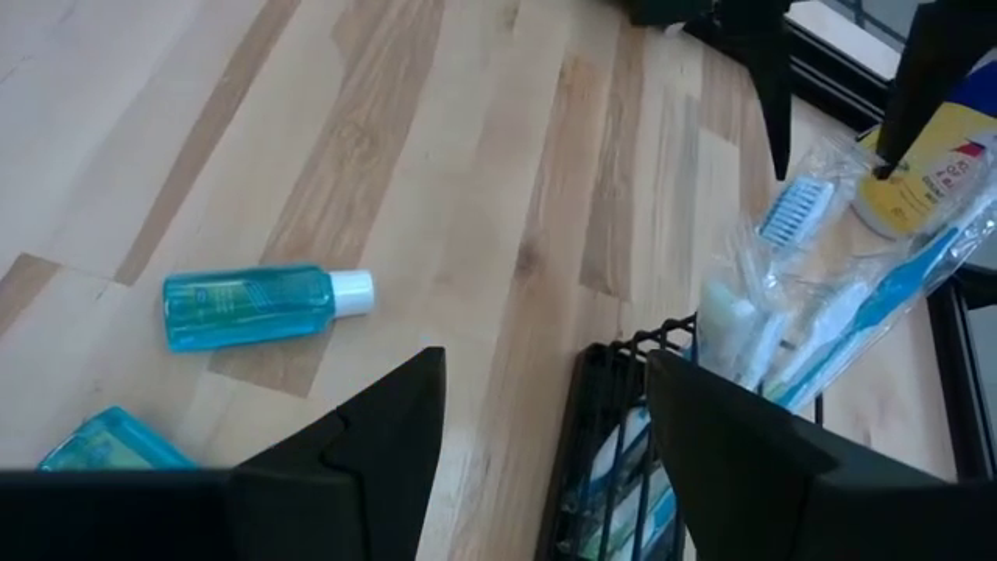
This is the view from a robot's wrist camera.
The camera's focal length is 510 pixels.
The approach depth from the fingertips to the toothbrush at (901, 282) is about 11 centimetres.
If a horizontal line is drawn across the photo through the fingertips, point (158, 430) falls below it.
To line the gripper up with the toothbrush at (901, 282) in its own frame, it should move 16 centimetres to the right and 2 centimetres down.
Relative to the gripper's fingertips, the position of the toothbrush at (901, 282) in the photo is higher.
